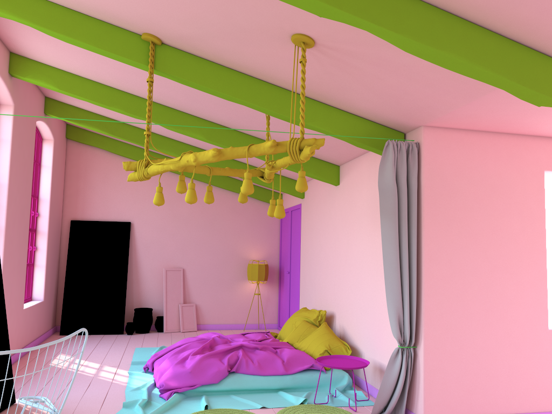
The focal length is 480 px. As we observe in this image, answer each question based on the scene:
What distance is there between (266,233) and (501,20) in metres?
7.90

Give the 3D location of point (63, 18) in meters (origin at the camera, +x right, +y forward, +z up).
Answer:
(-1.95, 4.38, 1.78)

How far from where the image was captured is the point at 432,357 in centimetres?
457

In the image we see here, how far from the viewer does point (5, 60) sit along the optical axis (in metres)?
5.96

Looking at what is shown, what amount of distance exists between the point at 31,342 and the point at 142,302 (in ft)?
7.87

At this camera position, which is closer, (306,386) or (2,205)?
(306,386)

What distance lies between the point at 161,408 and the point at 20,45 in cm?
453

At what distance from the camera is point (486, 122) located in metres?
4.58

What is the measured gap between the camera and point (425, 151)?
4.73 metres

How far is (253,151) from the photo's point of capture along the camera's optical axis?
12.2 feet

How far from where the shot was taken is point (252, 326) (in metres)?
10.2

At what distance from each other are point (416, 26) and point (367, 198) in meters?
3.25

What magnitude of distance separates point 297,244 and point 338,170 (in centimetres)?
255

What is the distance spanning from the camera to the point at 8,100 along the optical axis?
631 centimetres

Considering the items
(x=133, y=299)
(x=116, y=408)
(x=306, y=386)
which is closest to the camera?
(x=116, y=408)

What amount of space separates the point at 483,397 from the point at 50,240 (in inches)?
293

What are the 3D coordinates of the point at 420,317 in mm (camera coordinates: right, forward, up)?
(1398, 4636, -1021)

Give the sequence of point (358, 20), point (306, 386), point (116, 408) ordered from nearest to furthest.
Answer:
1. point (358, 20)
2. point (116, 408)
3. point (306, 386)

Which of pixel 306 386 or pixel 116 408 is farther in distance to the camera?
pixel 306 386

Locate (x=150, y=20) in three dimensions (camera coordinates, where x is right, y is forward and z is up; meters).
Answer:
(-1.10, 4.18, 1.68)

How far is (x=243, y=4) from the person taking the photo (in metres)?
3.51

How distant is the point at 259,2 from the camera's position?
135 inches

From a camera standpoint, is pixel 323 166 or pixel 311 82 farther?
pixel 323 166
